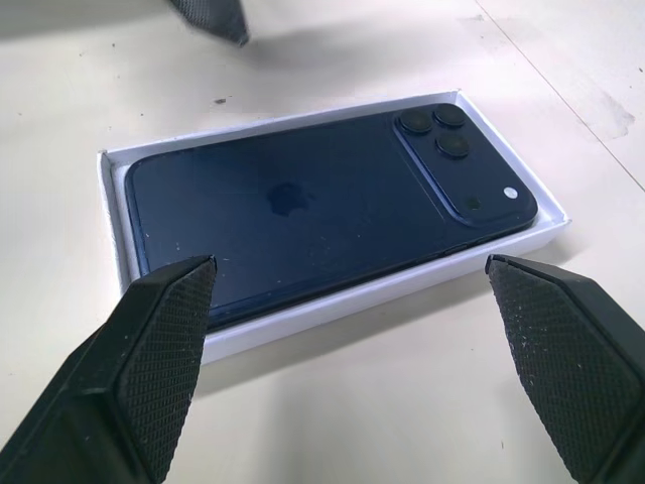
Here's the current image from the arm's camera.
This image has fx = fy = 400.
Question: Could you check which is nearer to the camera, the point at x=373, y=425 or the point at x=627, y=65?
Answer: the point at x=373, y=425

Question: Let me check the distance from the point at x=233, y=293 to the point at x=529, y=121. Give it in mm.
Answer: approx. 215 mm

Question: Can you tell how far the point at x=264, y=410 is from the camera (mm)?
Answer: approx. 133 mm

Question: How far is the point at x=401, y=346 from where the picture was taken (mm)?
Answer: approx. 150 mm

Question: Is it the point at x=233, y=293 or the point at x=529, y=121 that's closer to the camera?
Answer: the point at x=233, y=293

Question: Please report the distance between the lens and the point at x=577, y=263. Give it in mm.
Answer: approx. 184 mm

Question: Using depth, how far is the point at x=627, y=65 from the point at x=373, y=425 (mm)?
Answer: approx. 329 mm

